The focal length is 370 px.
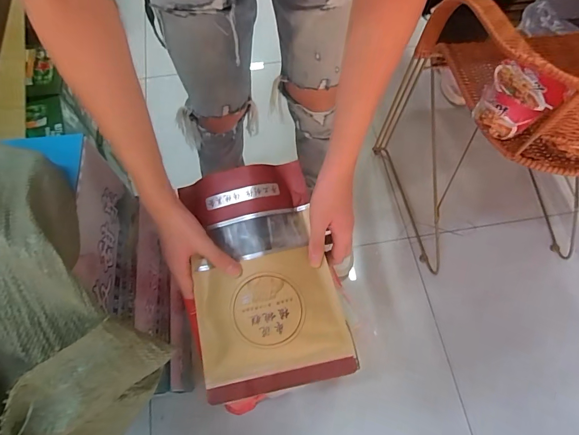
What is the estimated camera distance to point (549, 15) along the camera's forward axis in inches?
45.17

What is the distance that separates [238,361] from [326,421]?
2.115ft

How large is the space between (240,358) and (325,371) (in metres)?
0.112

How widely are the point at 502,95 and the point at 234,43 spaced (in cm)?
50.1

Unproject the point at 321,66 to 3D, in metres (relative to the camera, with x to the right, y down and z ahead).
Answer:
(0.055, -0.262, 0.644)

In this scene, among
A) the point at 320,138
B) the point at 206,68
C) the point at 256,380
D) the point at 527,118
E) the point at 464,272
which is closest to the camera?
the point at 256,380

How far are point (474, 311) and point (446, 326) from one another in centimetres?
9.2

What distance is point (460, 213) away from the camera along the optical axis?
1.155m

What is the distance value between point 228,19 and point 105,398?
0.517m

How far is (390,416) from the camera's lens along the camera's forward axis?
3.274ft

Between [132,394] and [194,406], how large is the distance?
0.589 meters

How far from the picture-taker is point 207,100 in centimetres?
68.6

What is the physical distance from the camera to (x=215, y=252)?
1.566ft

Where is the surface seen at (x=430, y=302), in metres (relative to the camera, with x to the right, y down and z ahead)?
(0.404, 0.245, 1.068)

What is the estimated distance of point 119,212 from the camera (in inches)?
24.08

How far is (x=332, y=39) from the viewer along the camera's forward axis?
1.973 ft

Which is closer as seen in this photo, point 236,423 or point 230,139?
point 230,139

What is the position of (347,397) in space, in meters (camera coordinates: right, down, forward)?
(0.158, 0.492, 1.015)

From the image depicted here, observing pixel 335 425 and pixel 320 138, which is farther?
pixel 335 425

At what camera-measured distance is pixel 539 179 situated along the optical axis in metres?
1.197

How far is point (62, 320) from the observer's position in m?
0.383

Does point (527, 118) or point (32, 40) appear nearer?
point (527, 118)

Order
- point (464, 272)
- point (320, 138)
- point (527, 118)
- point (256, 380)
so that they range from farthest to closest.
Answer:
point (464, 272)
point (320, 138)
point (527, 118)
point (256, 380)
